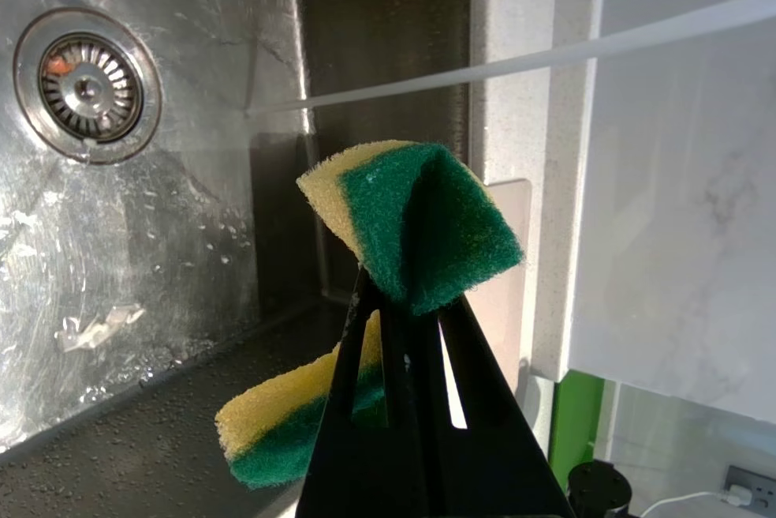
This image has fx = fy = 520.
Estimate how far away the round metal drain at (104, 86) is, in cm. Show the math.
Actual size ≈ 11.3 cm
Endpoints: (15, 86), (158, 86)
Size in pixels = 158 - 15 = 143 px
Depth = focal length × actual size / size in pixels = 520 × 11.3 / 143 = 41.1 cm
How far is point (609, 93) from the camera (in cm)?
55.9
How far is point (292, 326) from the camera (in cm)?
59.8
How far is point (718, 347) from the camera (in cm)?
59.1
